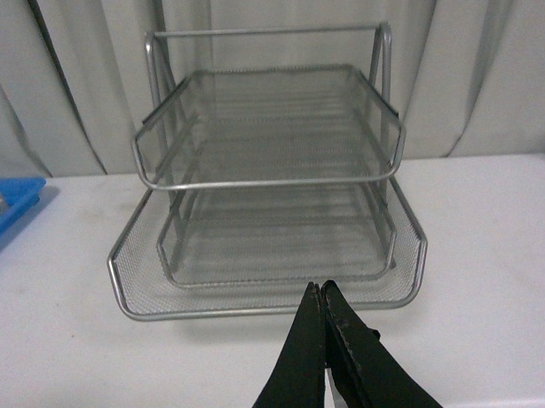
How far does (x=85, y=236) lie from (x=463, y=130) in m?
0.670

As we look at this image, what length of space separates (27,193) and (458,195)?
71.1cm

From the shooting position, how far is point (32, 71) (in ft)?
1.801

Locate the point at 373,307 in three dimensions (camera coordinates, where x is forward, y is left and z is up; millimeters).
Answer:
(269, -77, -80)

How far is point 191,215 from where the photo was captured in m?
0.550

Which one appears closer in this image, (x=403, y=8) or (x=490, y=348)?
(x=490, y=348)

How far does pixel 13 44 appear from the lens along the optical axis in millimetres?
526

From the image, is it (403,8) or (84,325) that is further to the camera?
(403,8)

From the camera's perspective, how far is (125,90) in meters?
0.564

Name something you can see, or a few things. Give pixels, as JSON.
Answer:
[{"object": "rack", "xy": [268, 170]}]

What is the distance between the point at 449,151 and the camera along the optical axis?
67.4 centimetres

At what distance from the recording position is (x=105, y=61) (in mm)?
550

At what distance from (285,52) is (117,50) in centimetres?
25.4

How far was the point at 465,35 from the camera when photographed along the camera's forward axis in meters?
0.547

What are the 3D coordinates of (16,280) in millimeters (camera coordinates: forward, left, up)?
(455, 331, -99)

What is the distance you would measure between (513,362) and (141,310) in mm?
349

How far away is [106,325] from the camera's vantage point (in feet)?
1.279

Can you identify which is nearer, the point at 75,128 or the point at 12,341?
the point at 12,341
